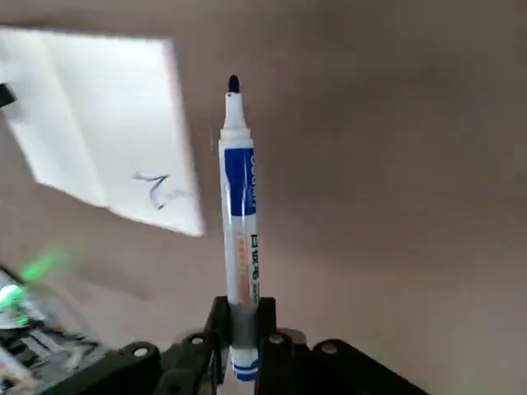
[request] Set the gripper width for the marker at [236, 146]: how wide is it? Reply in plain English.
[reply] Something like 1.3 cm.
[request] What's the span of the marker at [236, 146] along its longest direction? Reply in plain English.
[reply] That's around 12.6 cm.
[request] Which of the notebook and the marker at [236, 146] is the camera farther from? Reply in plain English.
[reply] The notebook.
